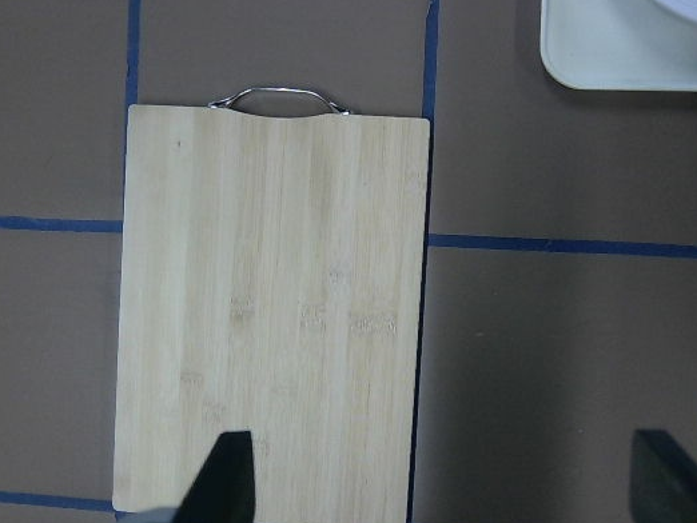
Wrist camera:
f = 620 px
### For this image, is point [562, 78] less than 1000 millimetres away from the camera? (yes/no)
Yes

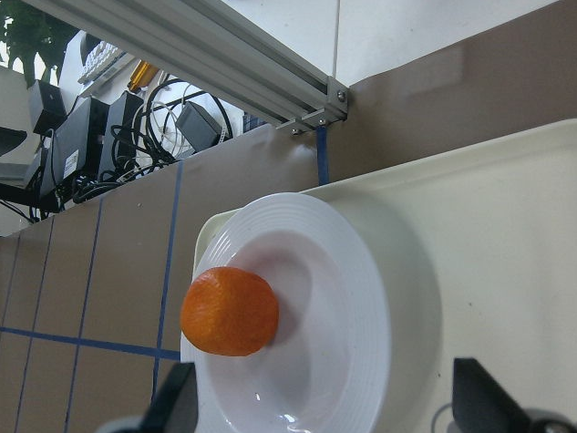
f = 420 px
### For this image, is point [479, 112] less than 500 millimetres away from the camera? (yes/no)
Yes

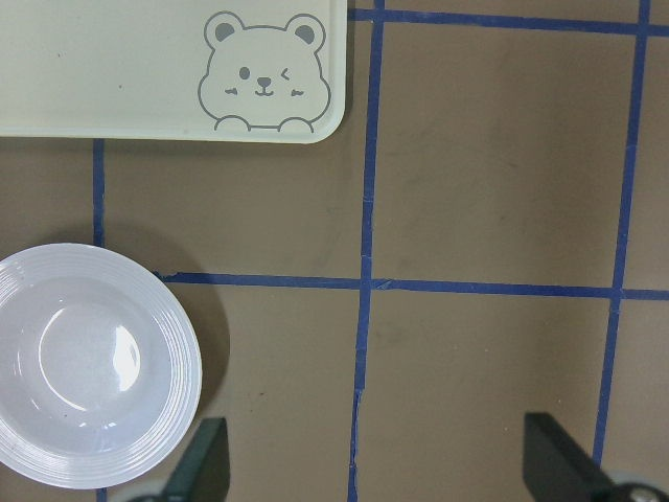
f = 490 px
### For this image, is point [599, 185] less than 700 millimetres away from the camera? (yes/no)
Yes

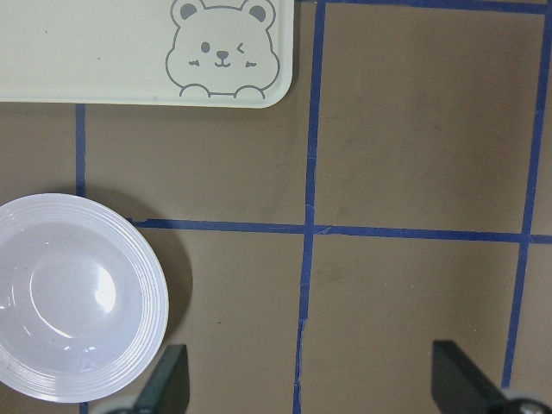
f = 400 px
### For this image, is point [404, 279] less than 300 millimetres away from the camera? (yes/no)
No

